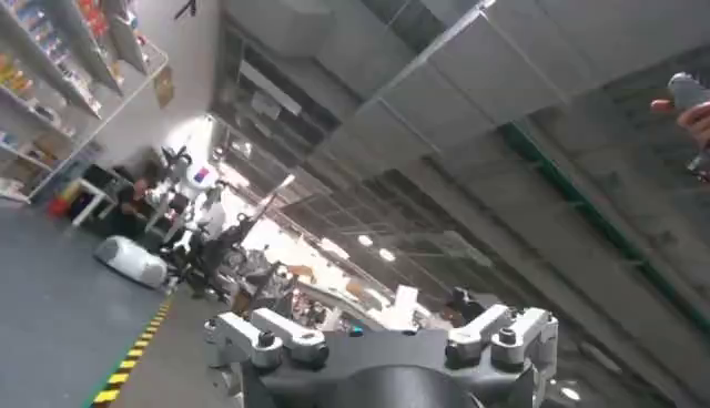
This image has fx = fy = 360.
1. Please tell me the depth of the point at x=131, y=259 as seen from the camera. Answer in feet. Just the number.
10.3
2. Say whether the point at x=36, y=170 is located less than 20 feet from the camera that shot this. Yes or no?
yes
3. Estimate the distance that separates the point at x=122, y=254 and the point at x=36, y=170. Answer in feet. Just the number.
3.3
